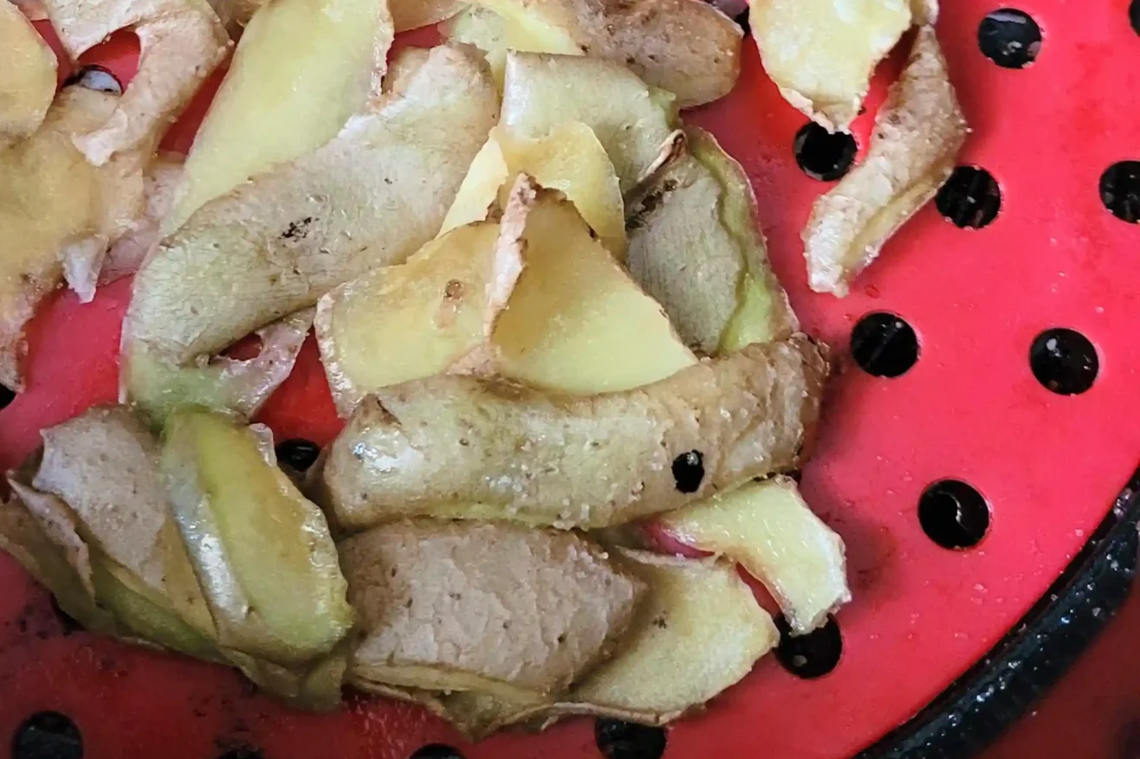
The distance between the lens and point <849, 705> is 312mm.
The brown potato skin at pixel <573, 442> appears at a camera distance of 298mm.
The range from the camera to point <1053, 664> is 318mm.
